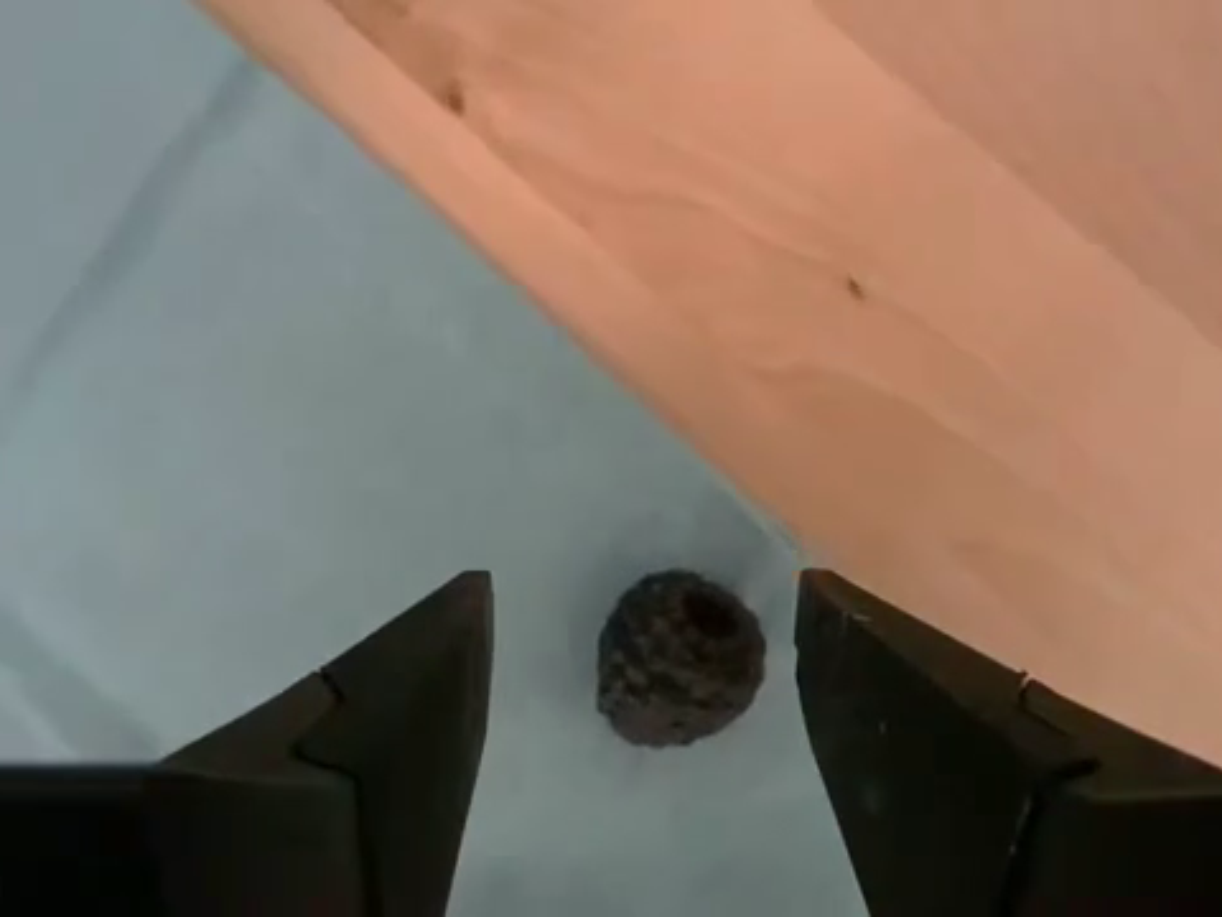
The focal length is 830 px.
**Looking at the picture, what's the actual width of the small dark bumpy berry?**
roughly 2.3 centimetres

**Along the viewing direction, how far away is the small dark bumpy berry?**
roughly 11.4 centimetres

